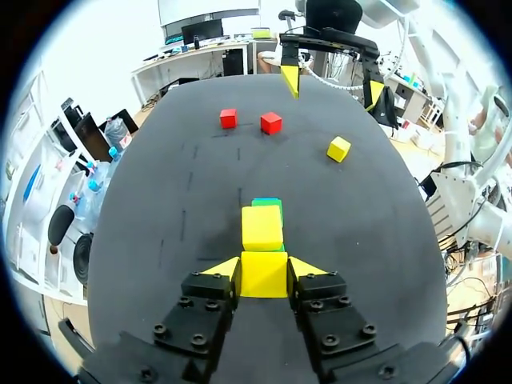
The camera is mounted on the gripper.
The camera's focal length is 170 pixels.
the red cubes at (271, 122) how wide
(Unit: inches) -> 1.7 in.
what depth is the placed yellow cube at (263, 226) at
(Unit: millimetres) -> 126 mm.
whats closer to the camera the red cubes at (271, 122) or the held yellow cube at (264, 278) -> The held yellow cube.
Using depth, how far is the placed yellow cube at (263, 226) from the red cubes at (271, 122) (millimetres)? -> 234 mm.
